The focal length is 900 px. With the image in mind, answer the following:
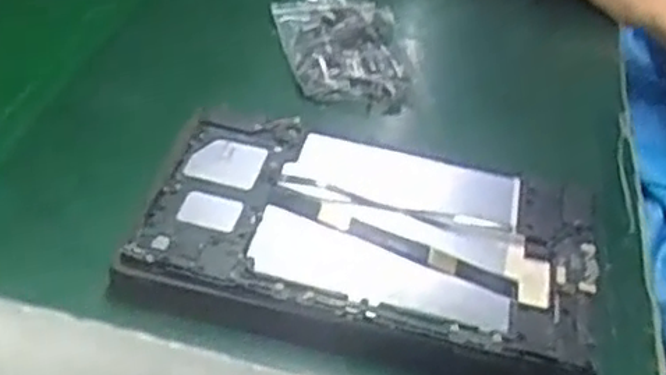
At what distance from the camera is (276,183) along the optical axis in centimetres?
51.3

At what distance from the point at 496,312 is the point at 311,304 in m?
0.093

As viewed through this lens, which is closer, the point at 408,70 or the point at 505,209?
the point at 505,209

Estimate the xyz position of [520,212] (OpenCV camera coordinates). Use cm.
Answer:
(10.6, 1.4, 51.4)

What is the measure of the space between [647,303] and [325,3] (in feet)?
1.122

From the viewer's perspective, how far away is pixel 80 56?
25.25 inches

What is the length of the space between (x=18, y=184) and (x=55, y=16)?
211 mm

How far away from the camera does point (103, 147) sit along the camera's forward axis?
1.781 feet

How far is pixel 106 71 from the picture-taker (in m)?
0.627

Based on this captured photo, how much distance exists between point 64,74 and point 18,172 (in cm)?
12.0

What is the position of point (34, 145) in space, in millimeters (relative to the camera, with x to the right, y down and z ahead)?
(-182, -26, 539)

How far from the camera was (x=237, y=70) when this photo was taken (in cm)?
63.7

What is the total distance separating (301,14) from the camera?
695 mm

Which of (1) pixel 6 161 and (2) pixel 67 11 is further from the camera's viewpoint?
(2) pixel 67 11

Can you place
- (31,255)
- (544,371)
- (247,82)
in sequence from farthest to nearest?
1. (247,82)
2. (31,255)
3. (544,371)

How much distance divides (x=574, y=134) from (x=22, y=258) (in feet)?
1.328

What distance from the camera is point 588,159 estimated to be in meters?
0.613

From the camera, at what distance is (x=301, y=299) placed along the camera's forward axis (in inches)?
17.62

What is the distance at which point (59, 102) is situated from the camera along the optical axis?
586 mm

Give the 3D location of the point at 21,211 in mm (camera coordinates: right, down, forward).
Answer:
(-177, 13, 501)

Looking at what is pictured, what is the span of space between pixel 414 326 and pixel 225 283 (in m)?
0.096

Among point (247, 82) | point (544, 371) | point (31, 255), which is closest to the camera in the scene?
point (544, 371)

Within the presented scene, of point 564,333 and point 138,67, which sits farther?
point 138,67
